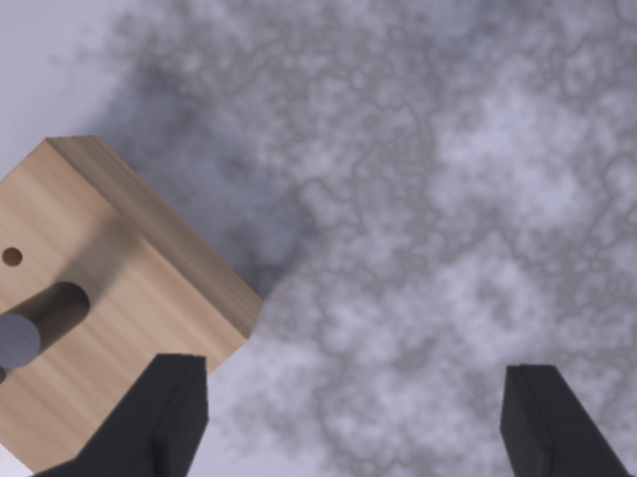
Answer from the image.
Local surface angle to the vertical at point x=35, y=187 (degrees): 90
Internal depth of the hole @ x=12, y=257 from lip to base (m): 0.008
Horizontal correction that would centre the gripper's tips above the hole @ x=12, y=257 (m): 0.081
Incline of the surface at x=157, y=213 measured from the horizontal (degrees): 90
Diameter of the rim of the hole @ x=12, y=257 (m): 0.005
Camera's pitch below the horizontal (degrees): 79
